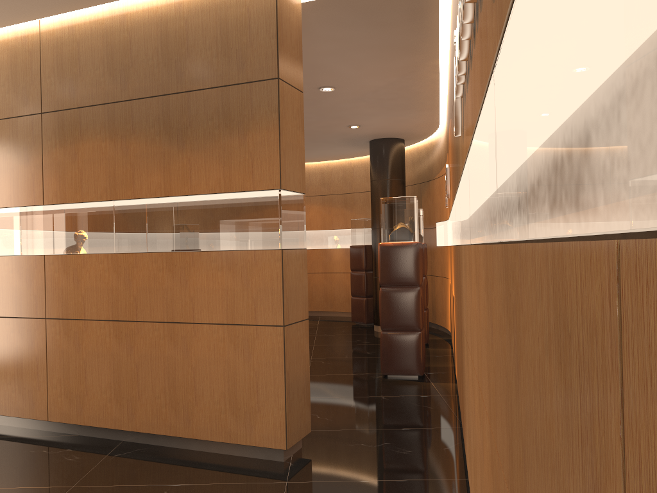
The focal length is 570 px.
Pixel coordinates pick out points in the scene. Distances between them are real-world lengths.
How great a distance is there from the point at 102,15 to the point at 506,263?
14.0 feet

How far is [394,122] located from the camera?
853 centimetres

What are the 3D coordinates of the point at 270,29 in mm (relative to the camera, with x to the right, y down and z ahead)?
(-392, -1462, 3842)

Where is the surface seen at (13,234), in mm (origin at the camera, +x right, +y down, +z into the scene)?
(-2624, -99, 4744)

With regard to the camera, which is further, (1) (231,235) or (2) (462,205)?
(1) (231,235)

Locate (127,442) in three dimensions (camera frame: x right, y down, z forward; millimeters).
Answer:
(-1532, 1498, 4349)

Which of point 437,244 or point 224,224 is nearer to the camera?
point 224,224

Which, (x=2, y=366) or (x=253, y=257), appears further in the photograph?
(x=2, y=366)

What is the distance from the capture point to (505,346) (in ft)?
3.81

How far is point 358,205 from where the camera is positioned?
11.8 meters

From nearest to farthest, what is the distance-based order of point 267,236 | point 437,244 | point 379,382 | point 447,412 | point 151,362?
1. point 267,236
2. point 151,362
3. point 447,412
4. point 379,382
5. point 437,244

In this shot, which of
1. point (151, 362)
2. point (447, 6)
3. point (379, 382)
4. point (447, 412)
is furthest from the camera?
point (379, 382)

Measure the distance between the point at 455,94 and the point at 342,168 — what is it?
9431 millimetres

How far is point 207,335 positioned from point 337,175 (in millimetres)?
8385

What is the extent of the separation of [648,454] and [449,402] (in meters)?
5.17

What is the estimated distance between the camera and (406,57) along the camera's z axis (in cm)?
560

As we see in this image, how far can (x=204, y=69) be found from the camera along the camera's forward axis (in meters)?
4.04

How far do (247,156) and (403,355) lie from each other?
3258 millimetres

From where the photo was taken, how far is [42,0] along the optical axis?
416cm

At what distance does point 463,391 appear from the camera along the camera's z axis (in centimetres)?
377

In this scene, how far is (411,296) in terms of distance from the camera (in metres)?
6.23

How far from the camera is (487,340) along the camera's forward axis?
5.32 ft

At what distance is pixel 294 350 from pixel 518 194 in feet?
10.3
